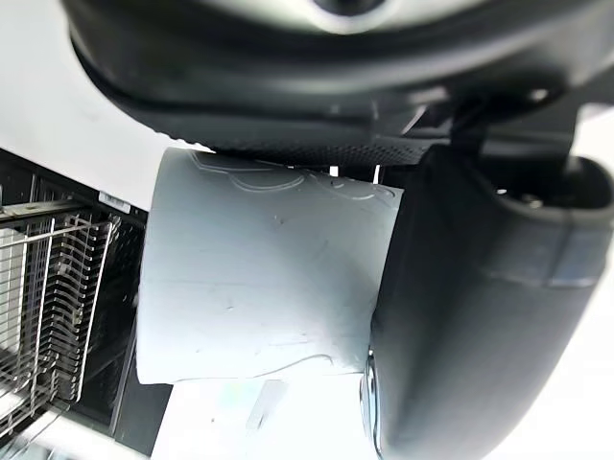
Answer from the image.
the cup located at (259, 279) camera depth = 0.071 m
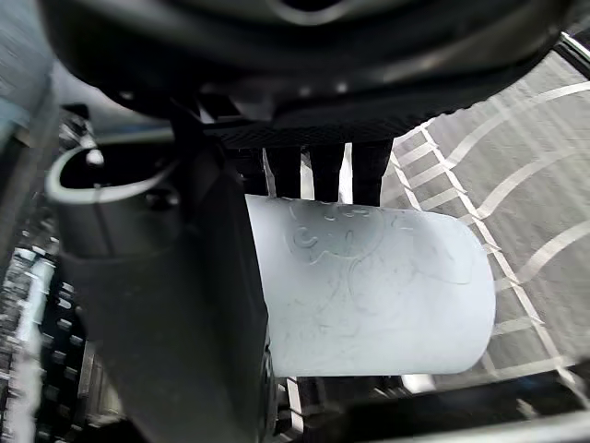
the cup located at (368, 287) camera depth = 0.097 m
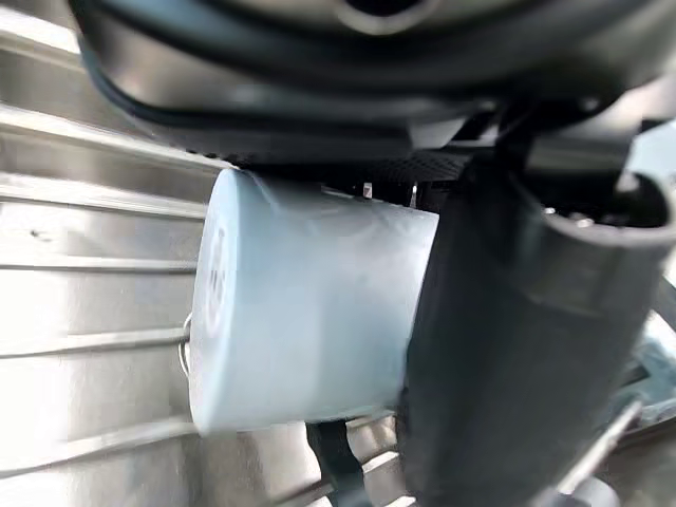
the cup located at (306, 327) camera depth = 0.072 m
